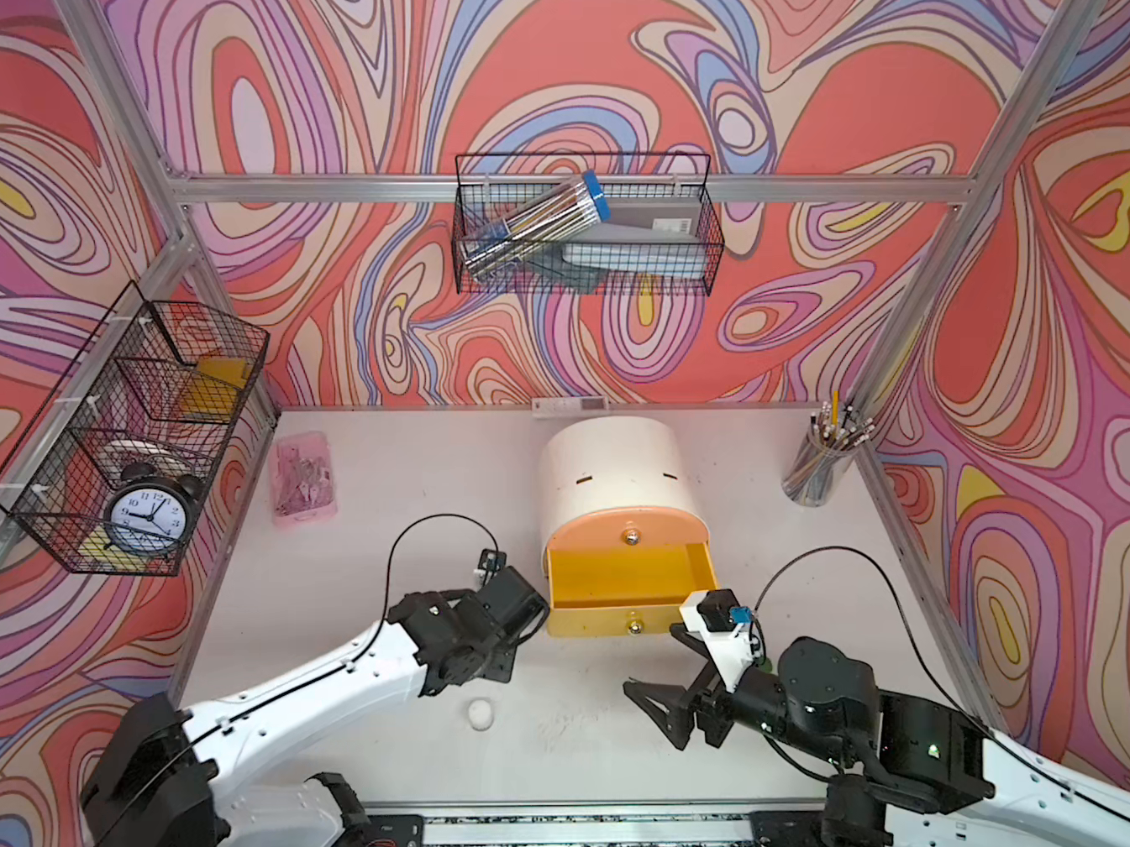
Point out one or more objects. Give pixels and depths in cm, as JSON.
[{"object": "tube of pencils blue cap", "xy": [512, 237], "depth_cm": 81.0}, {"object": "clear cup of brushes", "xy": [821, 462], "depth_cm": 100.4}, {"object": "yellow object in basket", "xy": [212, 390], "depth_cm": 79.6}, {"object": "black alarm clock", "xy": [148, 515], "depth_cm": 68.8}, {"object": "pink plastic tray", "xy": [304, 493], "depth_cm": 107.3}, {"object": "white box in basket", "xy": [637, 237], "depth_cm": 90.1}]
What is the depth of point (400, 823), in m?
0.759
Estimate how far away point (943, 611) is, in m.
1.004
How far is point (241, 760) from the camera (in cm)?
42.5
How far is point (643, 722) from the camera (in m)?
0.847
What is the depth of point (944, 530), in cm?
101.8
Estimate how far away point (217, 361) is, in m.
0.907
